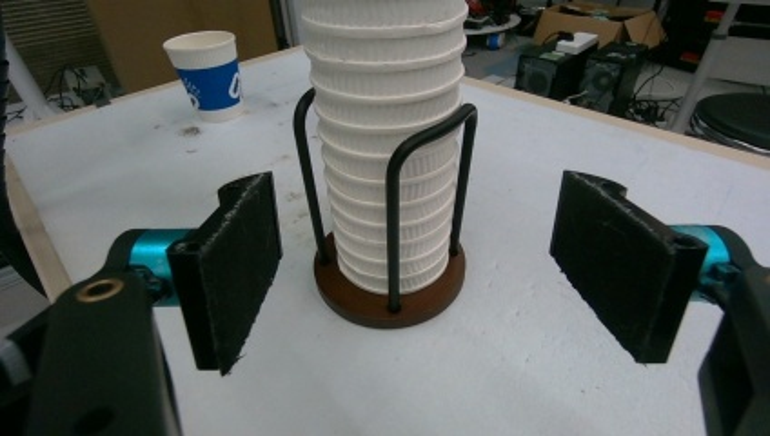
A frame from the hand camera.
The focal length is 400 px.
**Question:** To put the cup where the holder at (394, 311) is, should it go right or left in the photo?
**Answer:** right

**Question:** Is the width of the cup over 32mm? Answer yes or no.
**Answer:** Yes.

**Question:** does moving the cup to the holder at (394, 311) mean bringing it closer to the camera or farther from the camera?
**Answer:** closer

